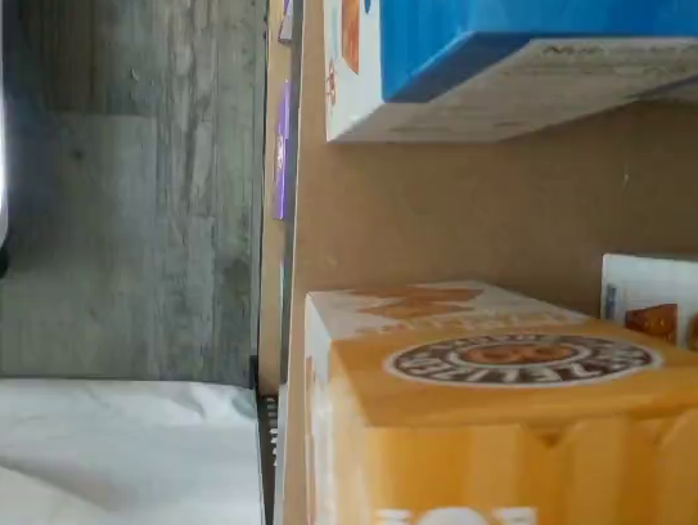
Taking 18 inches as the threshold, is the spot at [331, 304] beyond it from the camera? No.
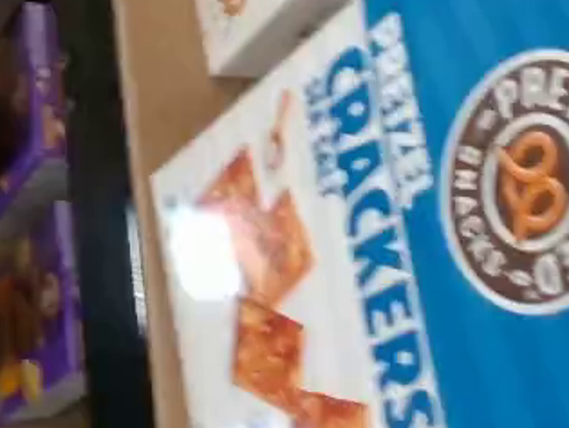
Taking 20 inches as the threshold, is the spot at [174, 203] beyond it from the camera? No.
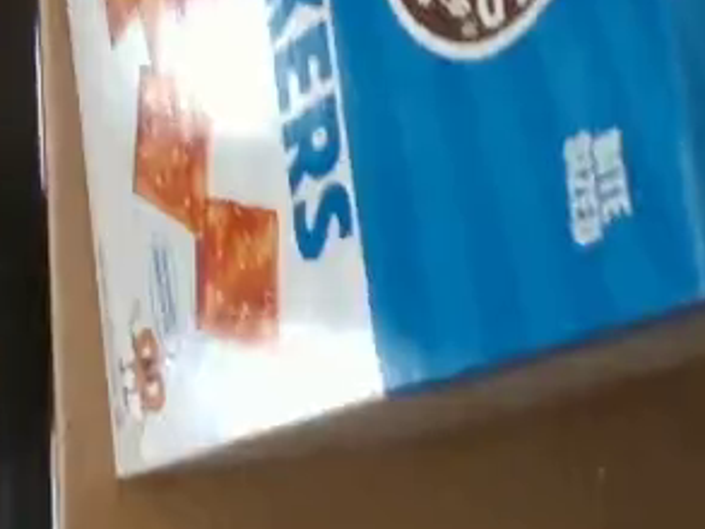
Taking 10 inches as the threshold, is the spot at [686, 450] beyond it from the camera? Yes.
